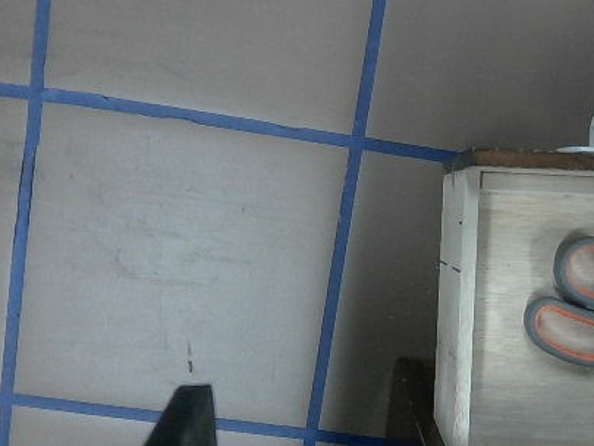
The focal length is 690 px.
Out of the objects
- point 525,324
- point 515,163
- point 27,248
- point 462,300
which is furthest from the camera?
point 27,248

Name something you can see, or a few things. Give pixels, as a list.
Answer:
- drawer (475, 313)

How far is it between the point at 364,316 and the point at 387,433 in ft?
0.308

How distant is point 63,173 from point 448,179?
0.956 ft

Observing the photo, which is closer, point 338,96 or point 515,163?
point 515,163

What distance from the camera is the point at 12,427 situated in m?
0.561

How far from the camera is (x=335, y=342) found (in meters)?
0.542

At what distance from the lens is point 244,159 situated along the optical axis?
523mm

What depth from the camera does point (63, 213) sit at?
1.754ft

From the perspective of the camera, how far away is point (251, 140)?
0.521 meters

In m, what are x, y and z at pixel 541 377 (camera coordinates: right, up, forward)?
(0.151, -0.096, 0.411)

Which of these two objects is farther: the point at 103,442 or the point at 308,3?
the point at 103,442

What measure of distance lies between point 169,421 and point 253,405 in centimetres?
43.6

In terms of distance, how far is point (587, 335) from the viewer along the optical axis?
1.341 feet

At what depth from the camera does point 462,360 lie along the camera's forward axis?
36.4 cm

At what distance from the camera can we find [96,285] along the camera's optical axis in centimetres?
54.2

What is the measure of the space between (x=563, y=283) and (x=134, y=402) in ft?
1.122

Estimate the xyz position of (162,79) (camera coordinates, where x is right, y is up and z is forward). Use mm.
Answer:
(-98, 105, 517)
